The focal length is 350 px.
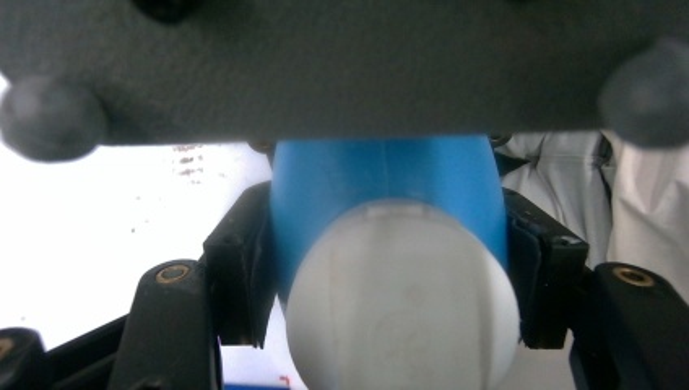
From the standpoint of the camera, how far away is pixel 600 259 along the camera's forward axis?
415mm

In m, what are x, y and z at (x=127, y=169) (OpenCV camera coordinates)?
(-0.208, -0.025, 0.334)

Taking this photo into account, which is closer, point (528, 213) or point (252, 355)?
point (528, 213)

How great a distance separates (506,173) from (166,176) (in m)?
0.443

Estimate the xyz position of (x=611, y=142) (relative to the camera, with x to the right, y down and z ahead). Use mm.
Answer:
(282, -57, 370)

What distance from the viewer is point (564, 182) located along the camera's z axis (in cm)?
42.9

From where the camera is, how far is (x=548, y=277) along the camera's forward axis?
7.3 cm

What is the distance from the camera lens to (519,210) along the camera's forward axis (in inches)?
3.50

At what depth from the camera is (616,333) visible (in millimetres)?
59

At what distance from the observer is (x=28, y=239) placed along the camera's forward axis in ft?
1.131

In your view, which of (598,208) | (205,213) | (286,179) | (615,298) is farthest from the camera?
(598,208)

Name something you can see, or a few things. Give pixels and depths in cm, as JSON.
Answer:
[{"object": "white cap", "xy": [402, 306], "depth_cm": 5.6}]

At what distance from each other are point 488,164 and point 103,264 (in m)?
0.383

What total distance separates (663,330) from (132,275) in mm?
391

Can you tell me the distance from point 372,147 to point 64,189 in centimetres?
38.4

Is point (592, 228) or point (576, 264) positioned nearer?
point (576, 264)

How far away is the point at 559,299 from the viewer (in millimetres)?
76

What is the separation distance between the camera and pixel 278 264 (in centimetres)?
8.4
